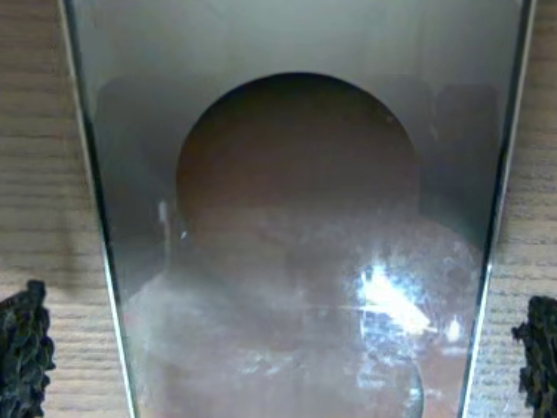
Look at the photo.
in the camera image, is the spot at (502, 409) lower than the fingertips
Yes
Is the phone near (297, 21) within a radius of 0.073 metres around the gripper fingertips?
Yes
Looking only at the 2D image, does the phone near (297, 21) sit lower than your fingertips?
No
